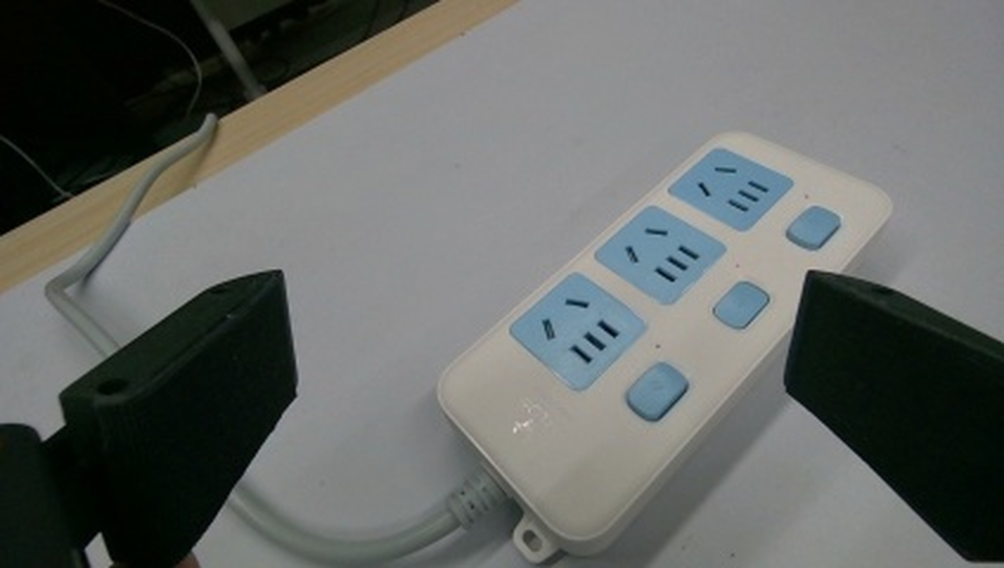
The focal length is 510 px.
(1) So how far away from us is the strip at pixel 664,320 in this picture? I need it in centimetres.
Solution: 17 cm
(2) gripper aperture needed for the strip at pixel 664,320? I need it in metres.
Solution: 0.07 m
